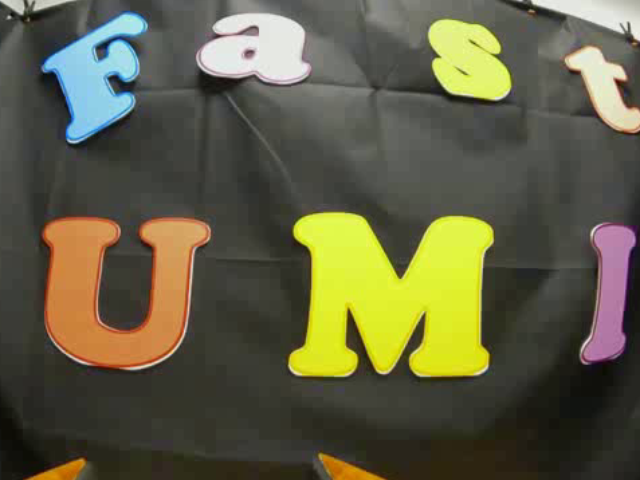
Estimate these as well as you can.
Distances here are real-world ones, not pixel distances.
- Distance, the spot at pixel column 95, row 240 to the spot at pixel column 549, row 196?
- ~80.2 cm
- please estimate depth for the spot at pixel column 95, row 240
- ~64.3 cm
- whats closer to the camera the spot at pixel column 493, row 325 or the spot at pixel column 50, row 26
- the spot at pixel column 493, row 325
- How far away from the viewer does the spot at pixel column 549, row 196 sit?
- ~70.6 cm
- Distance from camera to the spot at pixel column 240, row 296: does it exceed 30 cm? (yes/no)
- yes
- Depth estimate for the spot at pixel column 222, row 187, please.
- ~69.5 cm
